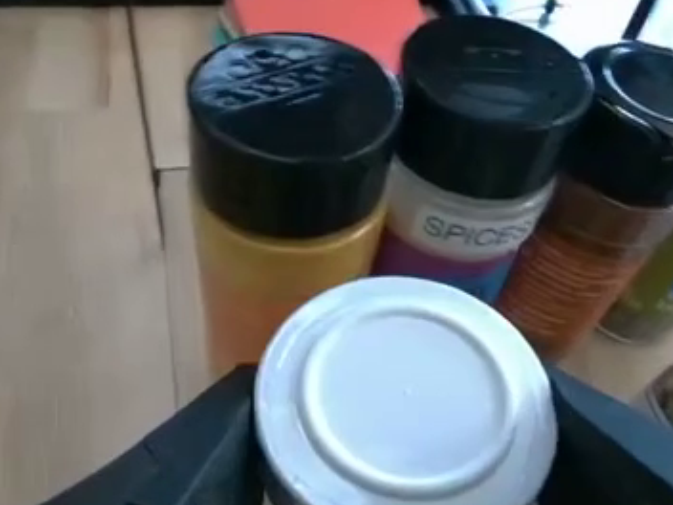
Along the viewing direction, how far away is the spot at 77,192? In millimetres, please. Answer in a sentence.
The camera is separated from the spot at 77,192 by 313 millimeters.

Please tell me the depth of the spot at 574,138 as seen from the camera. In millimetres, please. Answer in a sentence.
From the lens, the spot at 574,138 is about 143 millimeters away.

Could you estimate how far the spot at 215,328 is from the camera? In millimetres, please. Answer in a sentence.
The distance from the camera to the spot at 215,328 is 170 millimeters.

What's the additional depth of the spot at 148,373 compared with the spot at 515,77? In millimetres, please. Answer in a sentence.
The range offset of the spot at 148,373 beyond the spot at 515,77 is 113 millimeters.

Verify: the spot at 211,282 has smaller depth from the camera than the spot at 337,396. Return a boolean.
false

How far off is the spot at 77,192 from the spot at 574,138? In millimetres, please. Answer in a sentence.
distance from the spot at 574,138 to the spot at 77,192 is roughly 250 millimeters

